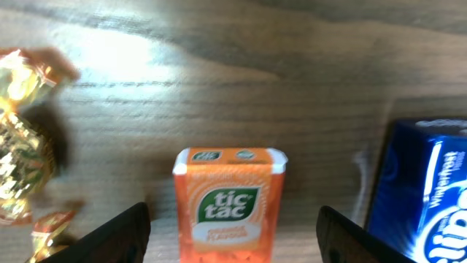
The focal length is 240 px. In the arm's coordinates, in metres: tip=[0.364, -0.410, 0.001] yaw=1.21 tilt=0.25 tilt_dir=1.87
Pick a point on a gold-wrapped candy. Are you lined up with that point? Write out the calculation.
Gold-wrapped candy: pixel (21, 161)
Where the gripper would land: (229, 219)
Offset right in the image ~ -0.069 m
Offset up in the image ~ 0.031 m
Image right, in the arm's axes = (cos(yaw), sin(yaw)) = (cos(1.21), sin(1.21)) = (0.353, 0.936)
Image up, in the arm's axes = (-sin(yaw), cos(yaw)) = (-0.936, 0.353)
Move = offset right * image right + offset up * image up = -0.069 * (0.353, 0.936) + 0.031 * (-0.936, 0.353) = (-0.053, -0.054) m
New position = tip + move = (0.364, -0.410) + (-0.053, -0.054) = (0.311, -0.464) m
Distance to move = sqrt((-0.053)**2 + (-0.054)**2) = 0.076 m
Lined up (within 0.02 m)? 0.076 >= 0.02, so no
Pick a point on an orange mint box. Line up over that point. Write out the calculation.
Orange mint box: pixel (230, 204)
Where the gripper would land: (229, 219)
Offset right in the image ~ 0.000 m
Offset up in the image ~ 0.013 m
Image right, in the arm's axes = (cos(yaw), sin(yaw)) = (cos(1.21), sin(1.21)) = (0.353, 0.936)
Image up, in the arm's axes = (-sin(yaw), cos(yaw)) = (-0.936, 0.353)
Move = offset right * image right + offset up * image up = 0.000 * (0.353, 0.936) + 0.013 * (-0.936, 0.353) = (-0.012, 0.005) m
New position = tip + move = (0.364, -0.410) + (-0.012, 0.005) = (0.352, -0.405) m
Distance to move = sqrt((-0.012)**2 + 0.005**2) = 0.013 m
Already lined up (within 0.02 m)? 0.013 < 0.02, so yes
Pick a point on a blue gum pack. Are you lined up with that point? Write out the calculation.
Blue gum pack: pixel (427, 191)
Where the gripper would land: (229, 219)
Offset right in the image ~ 0.068 m
Offset up in the image ~ 0.019 m
Image right, in the arm's axes = (cos(yaw), sin(yaw)) = (cos(1.21), sin(1.21)) = (0.353, 0.936)
Image up, in the arm's axes = (-sin(yaw), cos(yaw)) = (-0.936, 0.353)
Move = offset right * image right + offset up * image up = 0.068 * (0.353, 0.936) + 0.019 * (-0.936, 0.353) = (0.006, 0.070) m
New position = tip + move = (0.364, -0.410) + (0.006, 0.070) = (0.370, -0.340) m
Distance to move = sqrt(0.006**2 + 0.070**2) = 0.070 m
Lined up (within 0.02 m)? 0.070 >= 0.02, so no
